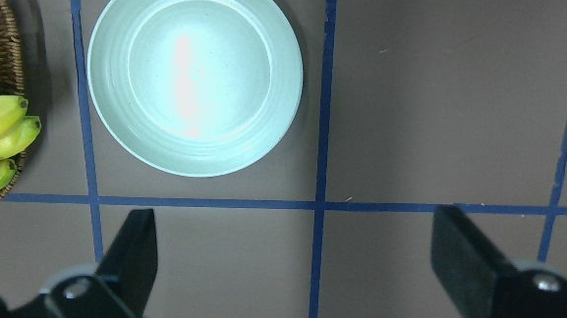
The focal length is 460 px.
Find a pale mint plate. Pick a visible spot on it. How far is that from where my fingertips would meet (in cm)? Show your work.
Where the fingertips would meet: pixel (293, 216), depth ≈ 15.9 cm
Pale mint plate: pixel (195, 65), depth ≈ 43.4 cm
Forward = object depth - fingertip depth = 43.4 - 15.9 = 27.5 cm
Right of the fingertips ≈ -7.3 cm
Down from the fingertips ≈ -7.7 cm
Total distance = sqrt(forward^2 + right^2 + down^2) = sqrt(27.5^2 + (-7.3)^2 + (-7.7)^2) = 29.5 cm
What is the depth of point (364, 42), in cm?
42.8
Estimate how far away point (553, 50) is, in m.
0.424
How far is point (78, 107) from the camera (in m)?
0.457
